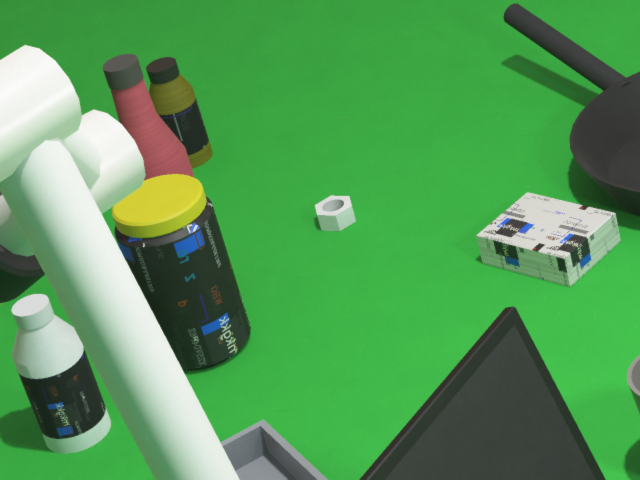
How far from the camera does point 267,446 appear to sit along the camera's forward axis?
1.52m

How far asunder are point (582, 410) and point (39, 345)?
420 millimetres

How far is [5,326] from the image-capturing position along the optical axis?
178.3 cm

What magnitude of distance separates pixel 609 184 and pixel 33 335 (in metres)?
0.49

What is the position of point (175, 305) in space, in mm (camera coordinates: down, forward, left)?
(53, 1608, 116)

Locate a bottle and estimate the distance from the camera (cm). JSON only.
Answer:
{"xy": [57, 378], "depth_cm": 155.5}

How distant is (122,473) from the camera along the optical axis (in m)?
1.55

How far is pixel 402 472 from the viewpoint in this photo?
1.19 m

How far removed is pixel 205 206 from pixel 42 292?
27.7 cm

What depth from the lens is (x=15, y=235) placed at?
3.946ft

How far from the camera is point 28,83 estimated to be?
1051 millimetres

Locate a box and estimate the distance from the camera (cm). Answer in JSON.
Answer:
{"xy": [548, 238], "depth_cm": 163.5}

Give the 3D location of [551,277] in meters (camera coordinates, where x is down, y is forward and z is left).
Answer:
(0.031, 1.629, -0.189)

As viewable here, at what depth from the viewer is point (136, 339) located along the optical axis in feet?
3.59

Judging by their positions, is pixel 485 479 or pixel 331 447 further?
pixel 331 447

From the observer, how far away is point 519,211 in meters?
1.68

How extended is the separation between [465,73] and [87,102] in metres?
0.42

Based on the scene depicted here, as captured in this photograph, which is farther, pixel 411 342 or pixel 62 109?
pixel 411 342
